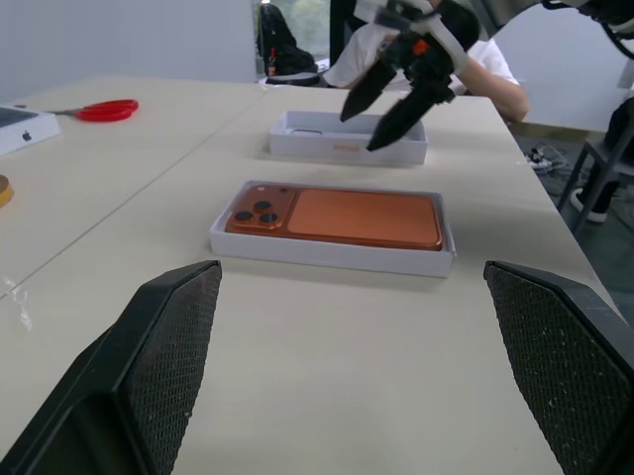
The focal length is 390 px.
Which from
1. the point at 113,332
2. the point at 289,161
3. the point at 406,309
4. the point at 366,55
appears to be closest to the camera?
the point at 113,332

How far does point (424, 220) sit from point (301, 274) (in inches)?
3.97

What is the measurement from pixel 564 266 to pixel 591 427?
25.3 cm

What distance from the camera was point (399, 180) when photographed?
0.39 meters

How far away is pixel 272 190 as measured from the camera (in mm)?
322

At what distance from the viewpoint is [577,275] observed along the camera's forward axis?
270mm

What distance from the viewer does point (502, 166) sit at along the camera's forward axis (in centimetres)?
42.7

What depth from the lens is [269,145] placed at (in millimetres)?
443

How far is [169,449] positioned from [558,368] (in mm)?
73

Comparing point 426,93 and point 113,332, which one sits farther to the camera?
point 426,93

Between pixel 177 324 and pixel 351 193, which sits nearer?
pixel 177 324

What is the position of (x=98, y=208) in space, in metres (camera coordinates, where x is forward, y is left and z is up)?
(0.339, 0.193, 0.027)

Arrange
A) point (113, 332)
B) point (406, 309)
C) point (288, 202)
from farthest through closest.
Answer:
point (288, 202) > point (406, 309) > point (113, 332)

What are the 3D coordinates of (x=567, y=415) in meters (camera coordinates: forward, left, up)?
(0.070, -0.045, -0.032)

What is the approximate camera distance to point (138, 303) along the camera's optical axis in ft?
0.23

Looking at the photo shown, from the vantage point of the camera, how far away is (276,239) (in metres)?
0.27

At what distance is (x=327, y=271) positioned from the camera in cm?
26.9

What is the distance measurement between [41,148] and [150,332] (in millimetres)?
513

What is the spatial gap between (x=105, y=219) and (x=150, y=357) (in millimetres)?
304

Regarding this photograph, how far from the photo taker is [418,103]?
0.33 metres

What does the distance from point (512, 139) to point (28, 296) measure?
1.767 ft

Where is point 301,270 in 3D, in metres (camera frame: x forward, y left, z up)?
(0.270, 0.011, -0.022)

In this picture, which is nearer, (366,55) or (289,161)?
(289,161)
